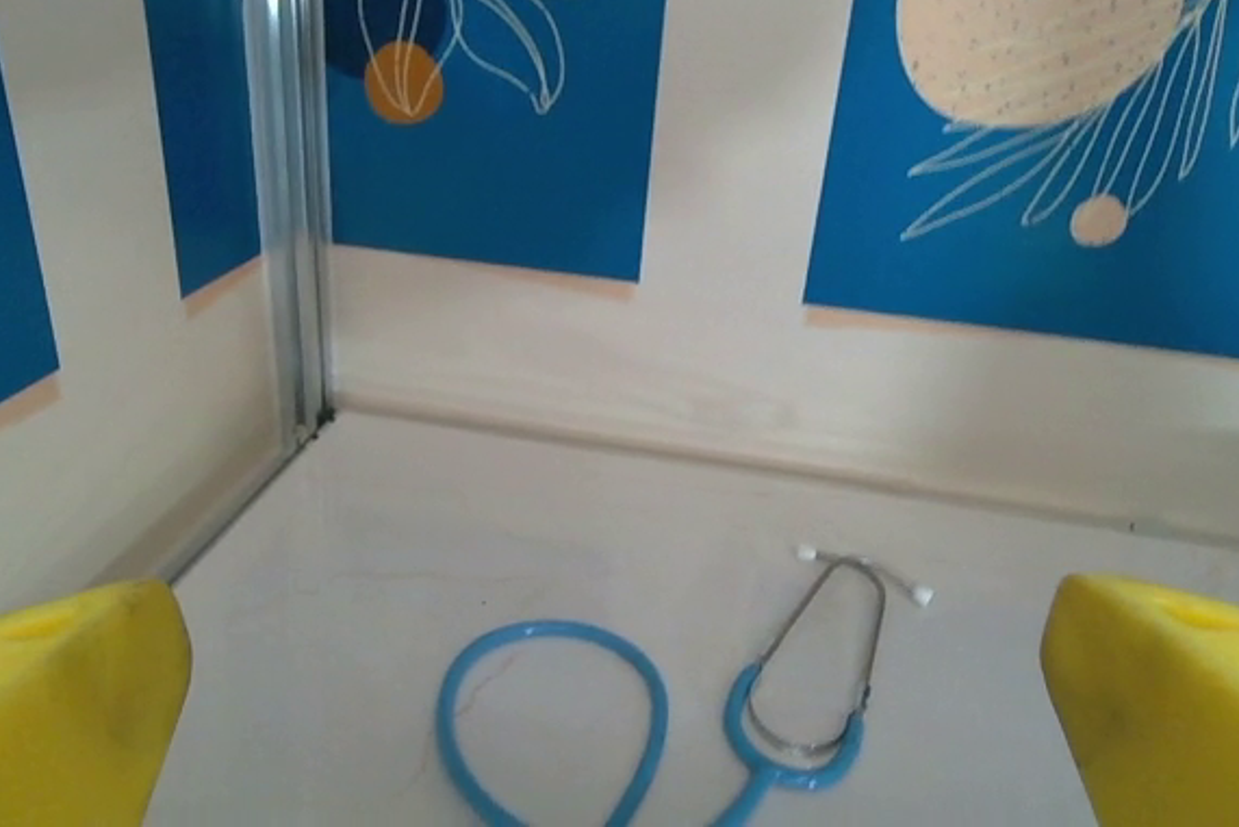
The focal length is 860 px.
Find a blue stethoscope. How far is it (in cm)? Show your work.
Position in the image: (838, 752)
Edges: (744, 671), (862, 726)
Apparent size = sqrt((862 - 744)**2 + (726 - 671)**2) = 130 px
Actual size ~ 6.3 cm
Distance = focal length * actual size / apparent size = 860 * 6.3 / 130 = 41.7 cm
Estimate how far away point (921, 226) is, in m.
0.60
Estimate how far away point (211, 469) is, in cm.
61.7
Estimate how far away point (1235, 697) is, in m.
0.07
